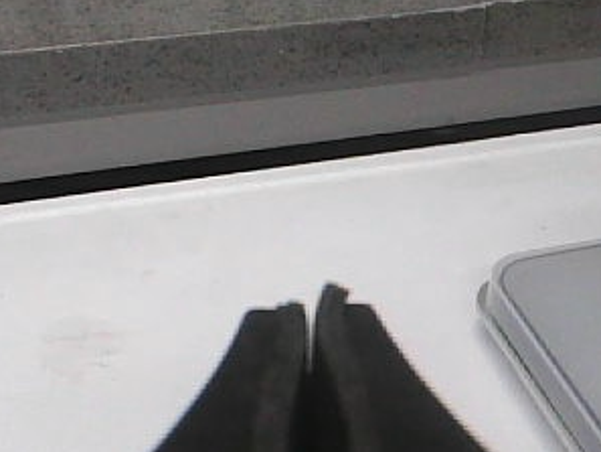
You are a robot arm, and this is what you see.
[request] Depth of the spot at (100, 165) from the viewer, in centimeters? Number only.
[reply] 57.8
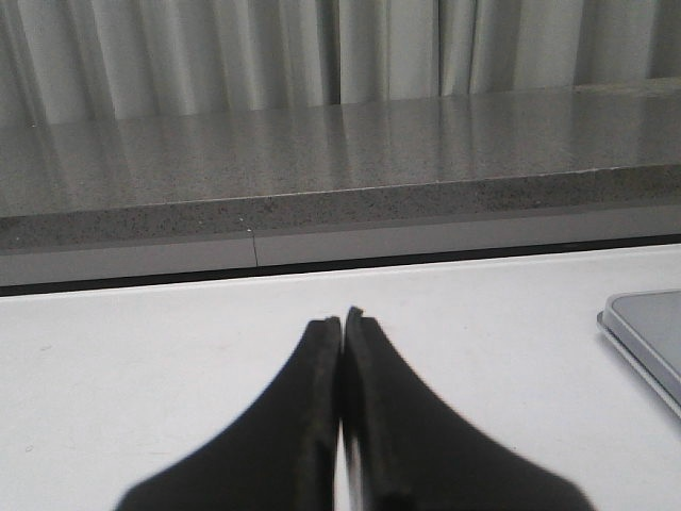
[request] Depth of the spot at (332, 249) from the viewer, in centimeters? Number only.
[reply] 58.9
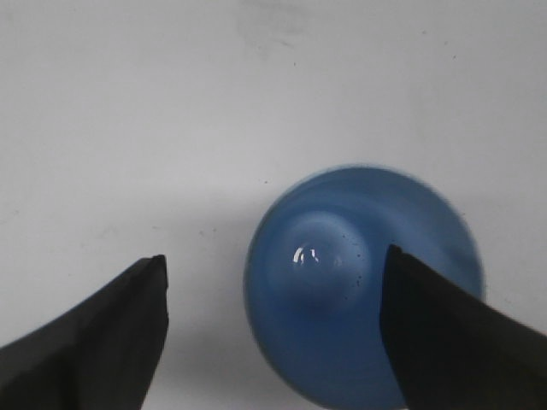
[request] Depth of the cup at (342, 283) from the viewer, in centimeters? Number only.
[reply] 20.7
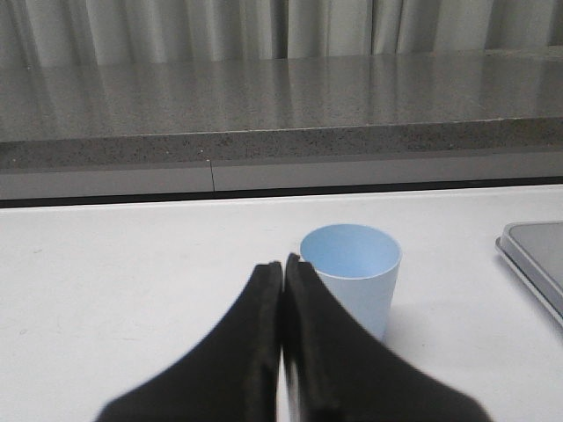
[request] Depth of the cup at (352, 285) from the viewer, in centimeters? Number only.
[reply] 29.5
